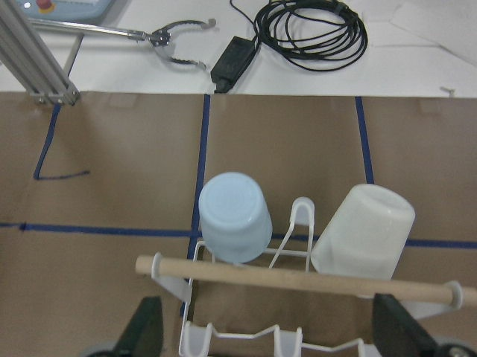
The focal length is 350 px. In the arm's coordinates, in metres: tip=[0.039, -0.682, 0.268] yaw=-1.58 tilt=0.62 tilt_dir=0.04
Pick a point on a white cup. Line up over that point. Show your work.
White cup: pixel (361, 242)
Going straight down, the gripper lands at: (261, 343)
Offset right in the image ~ 0.090 m
Offset up in the image ~ 0.071 m
Image right, in the arm's axes = (cos(yaw), sin(yaw)) = (cos(-1.58), sin(-1.58)) = (-0.009, -1.000)
Image up, in the arm's axes = (-sin(yaw), cos(yaw)) = (1.000, -0.009)
Move = offset right * image right + offset up * image up = 0.090 * (-0.009, -1.000) + 0.071 * (1.000, -0.009) = (0.070, -0.091) m
Goal = tip + move = (0.039, -0.682) + (0.070, -0.091) = (0.109, -0.773) m
Distance to move = sqrt(0.070**2 + (-0.091)**2) = 0.115 m
Lined up to begin with (within 0.02 m)? 0.115 >= 0.02, so no
